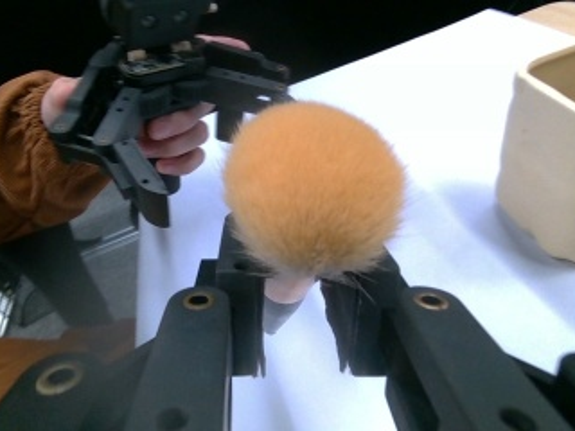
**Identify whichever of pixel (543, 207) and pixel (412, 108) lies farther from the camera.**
Pixel (412, 108)

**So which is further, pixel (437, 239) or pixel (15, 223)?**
Pixel (15, 223)

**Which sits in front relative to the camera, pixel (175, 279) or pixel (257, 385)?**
Pixel (257, 385)

